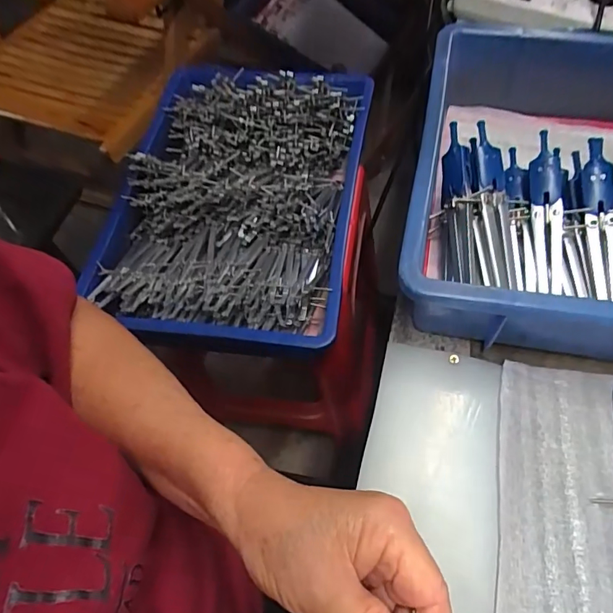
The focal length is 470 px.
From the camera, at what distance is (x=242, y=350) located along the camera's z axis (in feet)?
2.450

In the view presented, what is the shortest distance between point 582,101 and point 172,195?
0.456 m

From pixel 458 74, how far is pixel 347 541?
0.422 metres

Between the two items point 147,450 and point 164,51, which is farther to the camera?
point 164,51

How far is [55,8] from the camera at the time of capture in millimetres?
1403

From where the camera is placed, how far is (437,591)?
7.13 inches

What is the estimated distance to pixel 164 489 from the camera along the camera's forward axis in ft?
0.820

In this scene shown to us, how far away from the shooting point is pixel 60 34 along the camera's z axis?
1351 millimetres

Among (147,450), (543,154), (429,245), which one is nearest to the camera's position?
(147,450)

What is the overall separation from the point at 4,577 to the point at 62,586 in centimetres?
2.4

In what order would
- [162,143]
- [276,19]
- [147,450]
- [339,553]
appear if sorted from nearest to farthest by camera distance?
[339,553] → [147,450] → [162,143] → [276,19]

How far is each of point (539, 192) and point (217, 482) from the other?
0.987ft

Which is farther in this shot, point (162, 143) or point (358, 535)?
point (162, 143)

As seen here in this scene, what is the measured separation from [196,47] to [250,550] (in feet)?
4.362

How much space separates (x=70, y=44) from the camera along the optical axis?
4.374 ft

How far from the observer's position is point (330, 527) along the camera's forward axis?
187 millimetres

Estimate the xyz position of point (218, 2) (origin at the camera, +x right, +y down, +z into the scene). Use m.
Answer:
(-0.199, -0.699, 1.195)

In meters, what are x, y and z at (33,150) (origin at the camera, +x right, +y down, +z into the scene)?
(-0.688, -0.385, 1.293)

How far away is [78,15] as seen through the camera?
135.2 cm

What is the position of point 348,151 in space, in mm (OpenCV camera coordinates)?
(61, -213, 682)

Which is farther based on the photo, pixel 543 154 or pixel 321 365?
pixel 321 365

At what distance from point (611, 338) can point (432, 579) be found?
210 mm

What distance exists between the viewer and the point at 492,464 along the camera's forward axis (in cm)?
29.3
